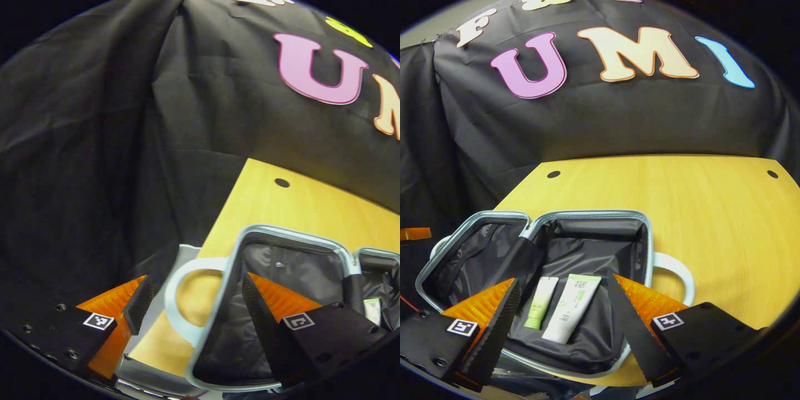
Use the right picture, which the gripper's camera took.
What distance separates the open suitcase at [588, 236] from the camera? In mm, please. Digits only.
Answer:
377
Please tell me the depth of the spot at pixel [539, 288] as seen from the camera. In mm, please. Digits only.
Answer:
278
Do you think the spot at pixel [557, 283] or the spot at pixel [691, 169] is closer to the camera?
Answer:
spot at pixel [557, 283]
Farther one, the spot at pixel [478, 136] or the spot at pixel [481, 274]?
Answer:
spot at pixel [478, 136]
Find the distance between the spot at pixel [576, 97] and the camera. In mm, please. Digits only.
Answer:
535
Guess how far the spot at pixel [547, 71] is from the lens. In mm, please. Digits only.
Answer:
455
